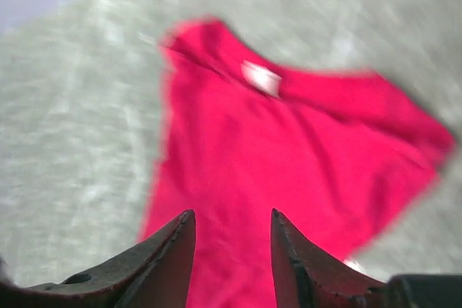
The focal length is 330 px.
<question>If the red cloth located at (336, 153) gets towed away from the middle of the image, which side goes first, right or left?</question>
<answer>right</answer>
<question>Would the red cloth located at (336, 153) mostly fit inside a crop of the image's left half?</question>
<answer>no</answer>
